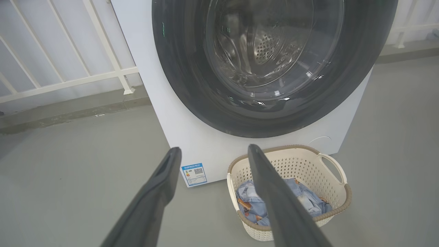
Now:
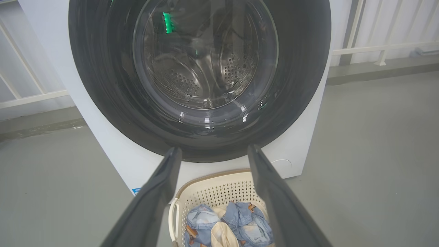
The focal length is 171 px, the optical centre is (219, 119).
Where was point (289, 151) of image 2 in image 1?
[331, 127]
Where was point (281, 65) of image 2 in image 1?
[343, 37]
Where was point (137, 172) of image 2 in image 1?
[188, 150]
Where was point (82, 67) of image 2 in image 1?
[159, 36]
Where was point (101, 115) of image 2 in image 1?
[162, 91]
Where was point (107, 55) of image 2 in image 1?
[182, 25]
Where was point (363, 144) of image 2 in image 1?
[391, 123]
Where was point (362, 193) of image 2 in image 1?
[397, 167]
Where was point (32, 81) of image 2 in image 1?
[52, 68]
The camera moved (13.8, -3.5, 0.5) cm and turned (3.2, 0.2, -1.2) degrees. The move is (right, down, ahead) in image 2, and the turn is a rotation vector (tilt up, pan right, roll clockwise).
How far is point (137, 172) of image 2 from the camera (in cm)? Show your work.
In image 1: (188, 150)
Lens distortion: small
Without the rotation = (188, 150) rotated by (-3.2, -0.2, 1.2) degrees = (186, 159)
Shift in x = 186 - 137 = 49 px
Pixels from centre = 186 - 219 = -33 px
Depth = (focal length * move right - pixels from centre * move ahead) / shift = (171 * 13.8 - (-33) * 0.5) / 49 = (2359.8 - (-16.5)) / 49 = 2376.3 / 49 = 48.5 cm
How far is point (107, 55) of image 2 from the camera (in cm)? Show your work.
In image 1: (182, 25)
Lens distortion: small
Without the rotation = (182, 25) rotated by (-3.2, -0.2, 1.2) degrees = (184, 36)
Shift in x = 184 - 107 = 77 px
Pixels from centre = 184 - 219 = -35 px
Depth = (focal length * move right - pixels from centre * move ahead) / shift = (171 * 13.8 - (-35) * 0.5) / 77 = (2359.8 - (-17.5)) / 77 = 2377.3 / 77 = 30.9 cm
